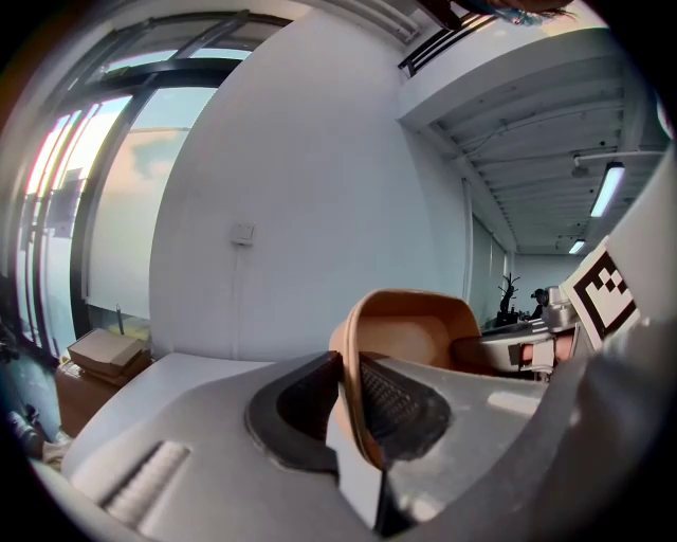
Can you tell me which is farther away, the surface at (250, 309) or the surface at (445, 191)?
the surface at (445, 191)
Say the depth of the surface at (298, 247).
About 0.658 m from the camera.
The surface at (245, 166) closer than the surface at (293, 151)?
Yes
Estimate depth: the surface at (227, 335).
Roughly 0.532 m from the viewpoint.
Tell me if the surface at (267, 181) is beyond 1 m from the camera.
No
